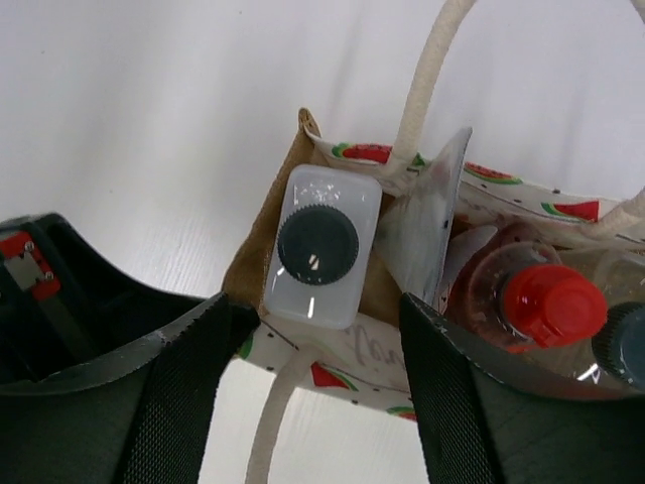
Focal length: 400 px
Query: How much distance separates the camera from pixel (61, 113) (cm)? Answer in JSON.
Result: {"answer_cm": 37.3}
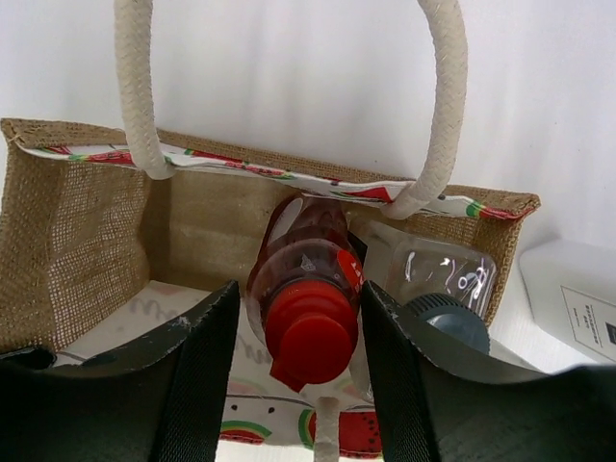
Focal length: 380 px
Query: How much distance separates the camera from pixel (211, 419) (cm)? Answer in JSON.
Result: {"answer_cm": 10.4}
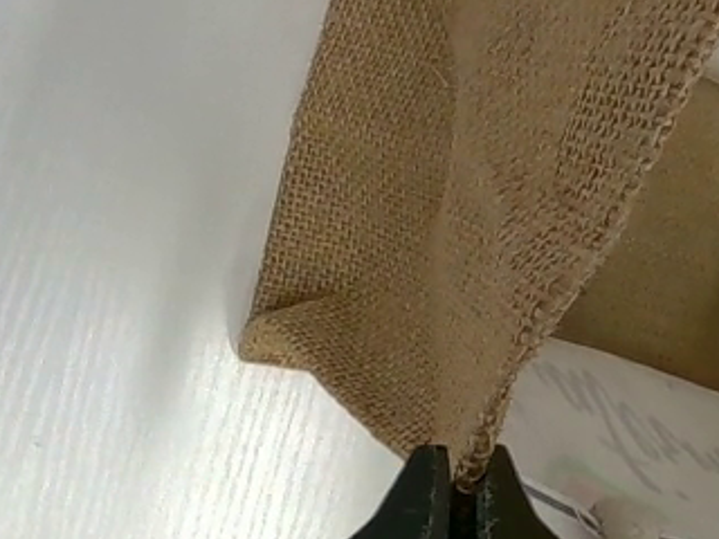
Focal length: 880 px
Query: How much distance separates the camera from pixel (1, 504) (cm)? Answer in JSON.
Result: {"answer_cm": 23.4}
